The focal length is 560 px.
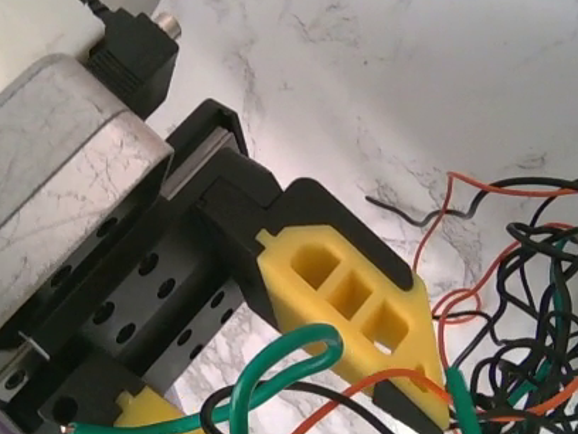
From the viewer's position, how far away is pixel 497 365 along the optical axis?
0.252 meters

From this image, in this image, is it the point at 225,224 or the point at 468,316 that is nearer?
the point at 225,224

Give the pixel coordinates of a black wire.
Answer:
[363,410]

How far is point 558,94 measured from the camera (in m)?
0.275

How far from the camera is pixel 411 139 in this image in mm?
326

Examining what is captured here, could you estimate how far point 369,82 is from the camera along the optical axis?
361 millimetres

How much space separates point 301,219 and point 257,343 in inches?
9.32

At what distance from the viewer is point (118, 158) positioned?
79 millimetres

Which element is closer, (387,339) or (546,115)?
(387,339)

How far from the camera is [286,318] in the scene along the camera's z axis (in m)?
0.147

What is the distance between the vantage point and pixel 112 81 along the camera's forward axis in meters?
0.087

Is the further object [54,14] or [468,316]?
[468,316]

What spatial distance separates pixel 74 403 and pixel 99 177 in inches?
3.10

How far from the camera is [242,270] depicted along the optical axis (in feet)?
0.506

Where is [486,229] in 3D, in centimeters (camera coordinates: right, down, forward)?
(9.5, 0.6, 27.9)

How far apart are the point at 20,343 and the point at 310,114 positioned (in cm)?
29.2

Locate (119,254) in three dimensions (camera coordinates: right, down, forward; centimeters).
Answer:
(-4.1, 0.9, 13.3)

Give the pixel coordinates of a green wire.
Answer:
(281,355)

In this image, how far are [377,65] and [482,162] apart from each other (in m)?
0.105
